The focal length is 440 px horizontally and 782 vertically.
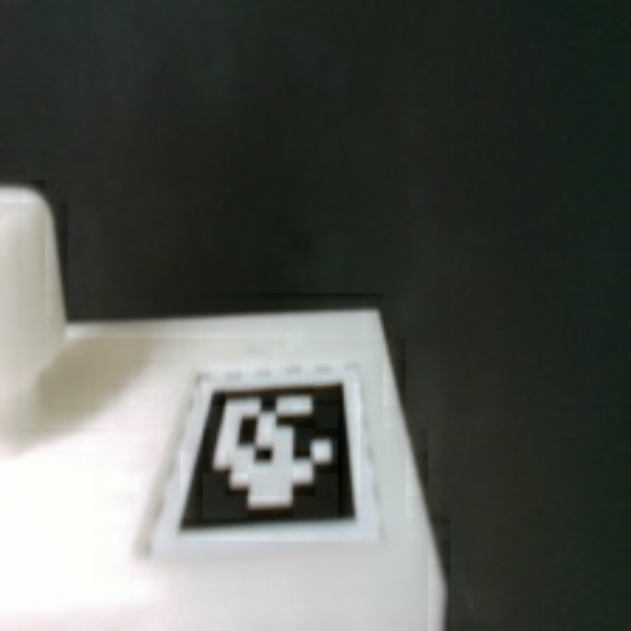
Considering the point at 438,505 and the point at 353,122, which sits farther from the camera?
the point at 438,505

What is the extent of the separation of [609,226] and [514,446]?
0.049 meters

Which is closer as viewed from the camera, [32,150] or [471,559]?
[32,150]

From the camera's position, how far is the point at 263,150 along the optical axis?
5.11 inches

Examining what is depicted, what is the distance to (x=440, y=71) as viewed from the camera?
0.415 ft

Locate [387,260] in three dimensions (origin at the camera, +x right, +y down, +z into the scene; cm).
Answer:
(2.1, -0.9, 13.8)

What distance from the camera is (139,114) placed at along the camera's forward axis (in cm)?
12.7

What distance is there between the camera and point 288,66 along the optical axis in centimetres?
12.5

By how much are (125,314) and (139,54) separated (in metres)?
0.045

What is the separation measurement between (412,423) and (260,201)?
65mm

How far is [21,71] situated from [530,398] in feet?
0.540

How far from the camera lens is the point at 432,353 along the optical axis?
0.473 feet

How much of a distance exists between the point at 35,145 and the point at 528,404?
159 mm

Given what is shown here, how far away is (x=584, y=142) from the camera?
0.131 metres

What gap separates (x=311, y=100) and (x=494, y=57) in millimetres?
52

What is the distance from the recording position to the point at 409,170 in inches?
5.19

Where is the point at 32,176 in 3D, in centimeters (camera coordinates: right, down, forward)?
(-8.4, -2.2, 13.0)

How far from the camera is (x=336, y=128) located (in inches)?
5.07

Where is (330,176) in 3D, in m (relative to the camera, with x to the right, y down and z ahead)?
(0.003, -0.022, 0.132)

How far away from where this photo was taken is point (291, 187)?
13.2 cm

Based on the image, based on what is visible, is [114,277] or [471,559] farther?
[471,559]
